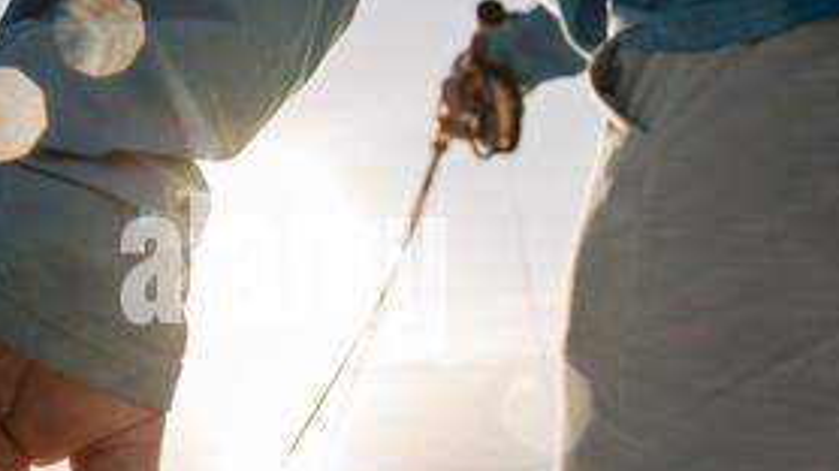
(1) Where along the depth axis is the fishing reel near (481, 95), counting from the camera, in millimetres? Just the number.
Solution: 1038
